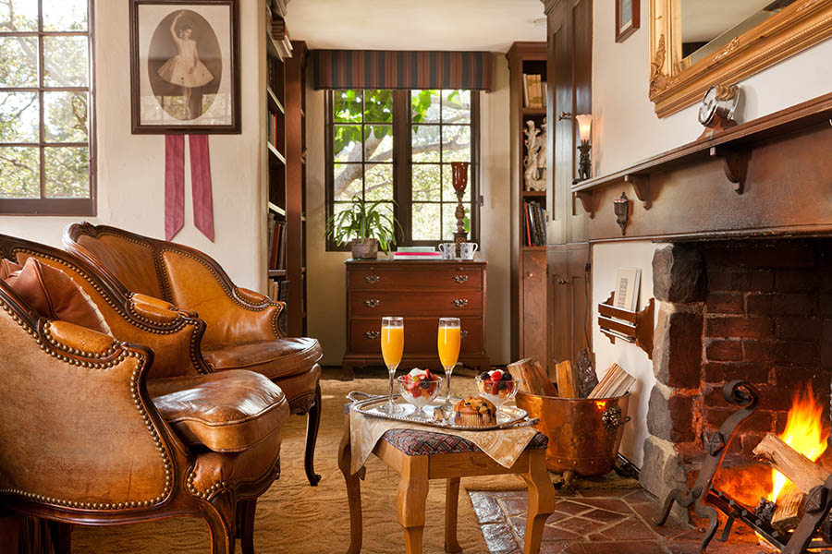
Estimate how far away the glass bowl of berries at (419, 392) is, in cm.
190.5
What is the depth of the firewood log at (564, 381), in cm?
321.0
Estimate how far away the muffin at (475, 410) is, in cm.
180.9
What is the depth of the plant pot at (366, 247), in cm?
545.3
